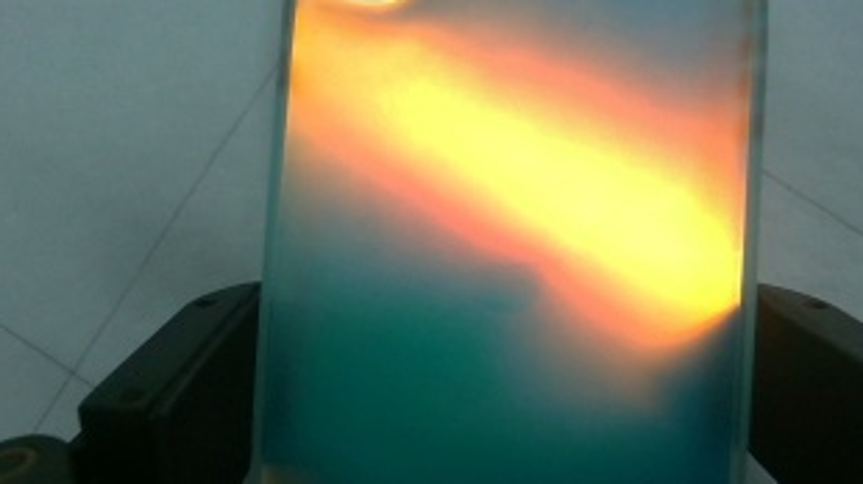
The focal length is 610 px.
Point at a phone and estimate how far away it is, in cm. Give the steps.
Location: (508, 301)
Edge pixels: (265, 278), (749, 299)
Apparent size = sqrt((749 - 265)**2 + (299 - 278)**2) = 484 px
True size ~ 6.8 cm
Depth = focal length * true size / apparent size = 610 * 6.8 / 484 = 8.6 cm
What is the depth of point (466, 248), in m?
0.087
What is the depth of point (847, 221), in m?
0.102
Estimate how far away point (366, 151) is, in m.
0.087
